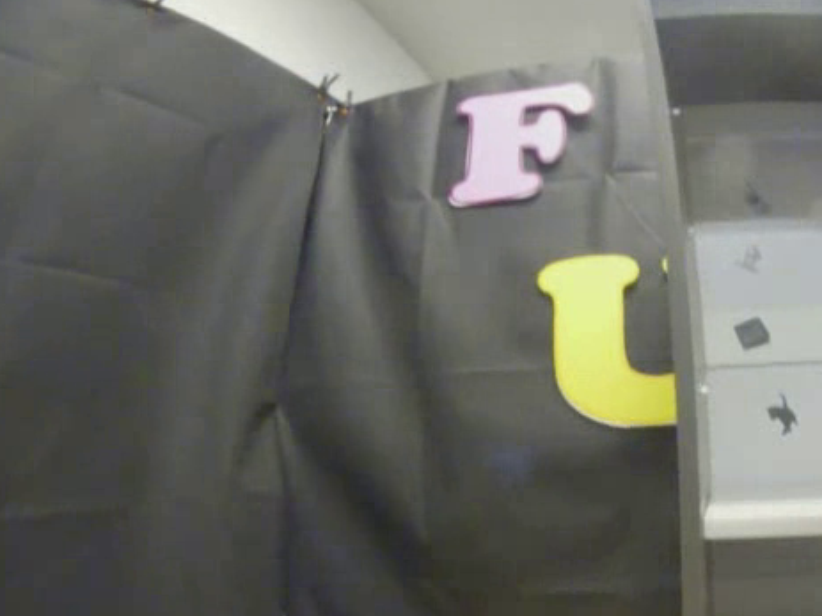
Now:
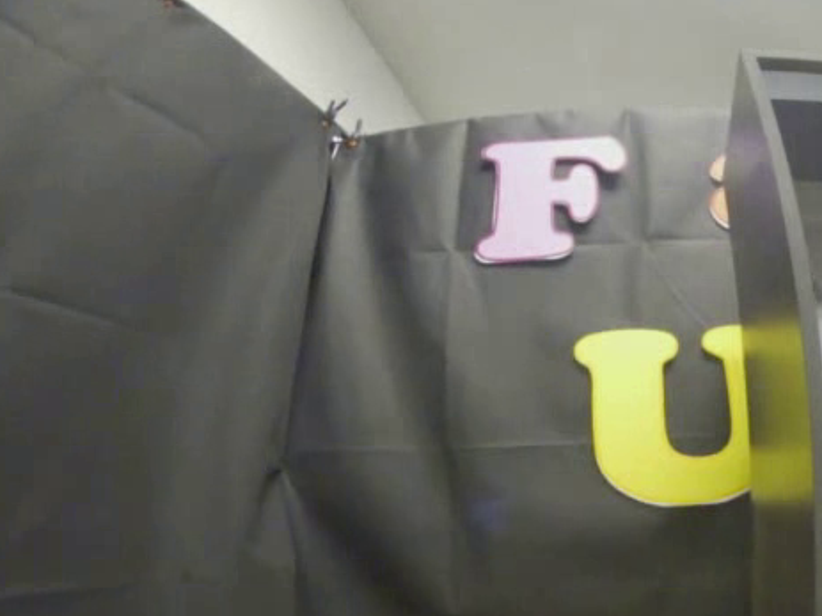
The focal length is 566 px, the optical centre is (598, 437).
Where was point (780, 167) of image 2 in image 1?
[661, 84]
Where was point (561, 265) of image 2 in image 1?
[530, 203]
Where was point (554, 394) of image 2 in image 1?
[520, 322]
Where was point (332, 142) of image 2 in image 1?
[327, 112]
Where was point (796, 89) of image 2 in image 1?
[689, 7]
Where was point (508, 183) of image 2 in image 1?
[481, 133]
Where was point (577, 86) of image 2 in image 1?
[589, 42]
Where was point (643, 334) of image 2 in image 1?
[604, 260]
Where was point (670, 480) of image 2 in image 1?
[627, 399]
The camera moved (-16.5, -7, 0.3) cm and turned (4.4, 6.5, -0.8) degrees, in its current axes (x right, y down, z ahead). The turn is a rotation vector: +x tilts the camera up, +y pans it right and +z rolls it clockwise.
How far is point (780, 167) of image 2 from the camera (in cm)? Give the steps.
Match in image 1: (661, 84)
Lens distortion: too large to triangulate
Depth by eye ≈ 46.1 cm
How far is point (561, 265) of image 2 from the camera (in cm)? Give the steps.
Match in image 1: (530, 203)
Lens distortion: too large to triangulate
Depth by eye ≈ 97.2 cm
